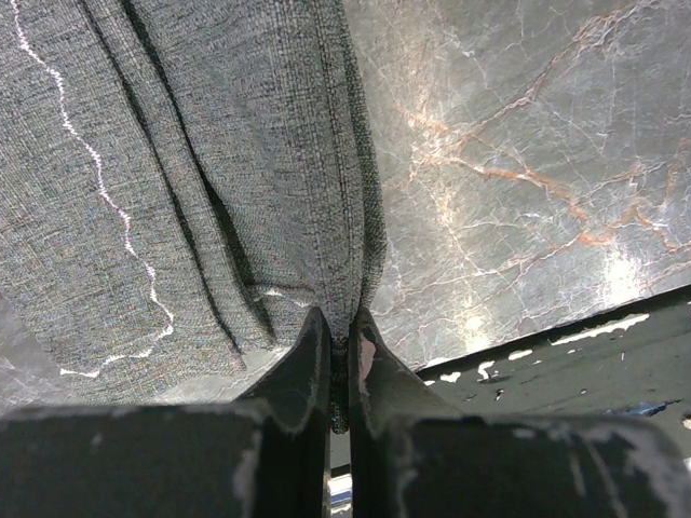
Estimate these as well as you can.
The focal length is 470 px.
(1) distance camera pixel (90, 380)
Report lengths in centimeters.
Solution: 19.7 centimeters
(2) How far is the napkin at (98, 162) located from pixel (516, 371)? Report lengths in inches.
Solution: 7.8 inches
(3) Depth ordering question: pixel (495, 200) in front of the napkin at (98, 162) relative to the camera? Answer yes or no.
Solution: No
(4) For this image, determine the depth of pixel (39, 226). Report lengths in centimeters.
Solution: 16.3 centimeters
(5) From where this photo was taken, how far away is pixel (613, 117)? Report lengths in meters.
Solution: 0.169 meters
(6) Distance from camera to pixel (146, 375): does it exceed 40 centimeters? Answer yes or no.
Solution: No
